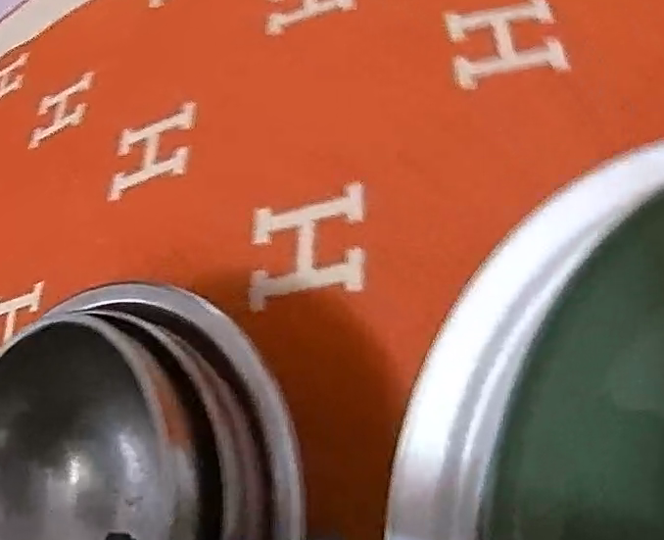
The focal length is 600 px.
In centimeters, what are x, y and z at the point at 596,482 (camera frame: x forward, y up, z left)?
(12.5, -4.6, -6.4)

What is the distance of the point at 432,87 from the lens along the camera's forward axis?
232 mm

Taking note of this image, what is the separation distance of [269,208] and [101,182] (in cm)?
11.1

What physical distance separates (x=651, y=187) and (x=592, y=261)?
0.048m

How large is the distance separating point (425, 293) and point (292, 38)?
152 mm

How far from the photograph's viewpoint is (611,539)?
120mm

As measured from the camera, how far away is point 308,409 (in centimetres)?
19.7

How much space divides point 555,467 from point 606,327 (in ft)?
0.116

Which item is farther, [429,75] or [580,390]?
[429,75]

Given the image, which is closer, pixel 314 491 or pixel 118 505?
pixel 118 505

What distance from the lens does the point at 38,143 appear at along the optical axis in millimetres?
341

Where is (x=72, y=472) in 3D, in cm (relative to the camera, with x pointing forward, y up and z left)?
(16.1, -6.0, 7.8)

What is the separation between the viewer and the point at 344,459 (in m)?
0.185

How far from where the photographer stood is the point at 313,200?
0.762 feet

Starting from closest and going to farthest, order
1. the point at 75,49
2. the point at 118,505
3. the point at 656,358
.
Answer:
the point at 656,358, the point at 118,505, the point at 75,49

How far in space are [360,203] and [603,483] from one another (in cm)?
13.3

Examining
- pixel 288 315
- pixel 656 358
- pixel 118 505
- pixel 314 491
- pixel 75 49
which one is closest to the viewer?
pixel 656 358

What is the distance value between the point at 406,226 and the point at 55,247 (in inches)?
7.37

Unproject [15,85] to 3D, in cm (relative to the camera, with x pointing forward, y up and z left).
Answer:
(39.6, 15.1, 22.9)

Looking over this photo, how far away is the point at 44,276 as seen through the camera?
286mm

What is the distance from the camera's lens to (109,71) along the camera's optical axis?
33.8 cm

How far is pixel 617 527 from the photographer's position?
120mm
